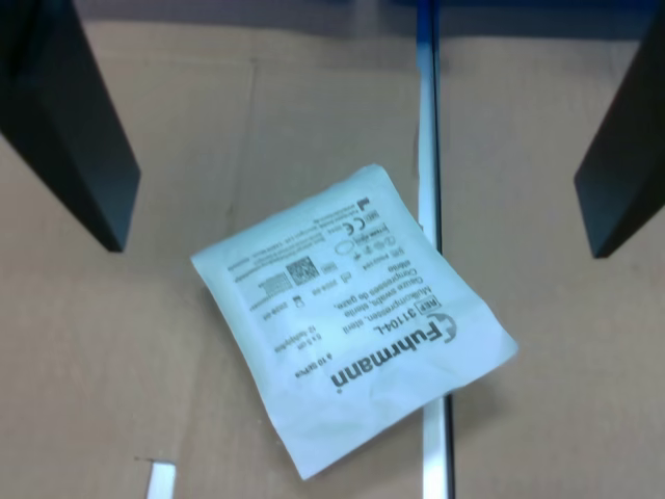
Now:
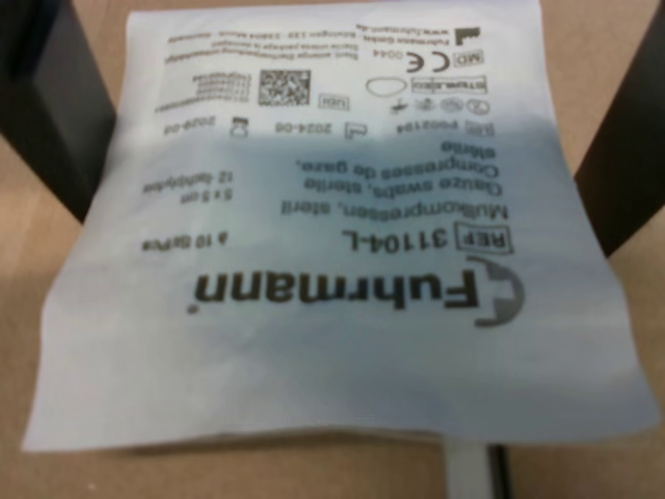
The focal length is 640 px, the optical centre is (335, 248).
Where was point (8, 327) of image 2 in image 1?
[212, 340]
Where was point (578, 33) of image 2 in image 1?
[513, 187]
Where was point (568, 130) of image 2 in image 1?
[501, 249]
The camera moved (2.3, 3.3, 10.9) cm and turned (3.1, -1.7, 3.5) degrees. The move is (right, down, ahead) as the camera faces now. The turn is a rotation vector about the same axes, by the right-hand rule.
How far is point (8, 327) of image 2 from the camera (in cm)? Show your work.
Match in image 1: (212, 340)
Lens distortion: small
Corrected for the turn = (212, 340) rotated by (-3.1, 1.7, -3.5) degrees = (237, 382)
Disparity in x = 237 - 8 = 229 px
Pixels from centre = 237 - 335 = -98 px
Depth = (focal length * move right - pixels from centre * move ahead) / disparity = (640 * 2.3 - (-98) * 10.9) / 229 = (1472 - (-1068.2)) / 229 = 2540.2 / 229 = 11.1 cm
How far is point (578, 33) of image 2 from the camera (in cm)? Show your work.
Match in image 1: (513, 187)
Lens distortion: small
Corrected for the turn = (513, 187) rotated by (-3.1, 1.7, -3.5) degrees = (530, 210)
Disparity in y = 210 - 33 = 177 px
Pixels from centre = 210 - 248 = -38 px
Depth = (focal length * move down - pixels from centre * move ahead) / disparity = (640 * 3.3 - (-38) * 10.9) / 177 = (2112 - (-414.2)) / 177 = 2526.2 / 177 = 14.3 cm
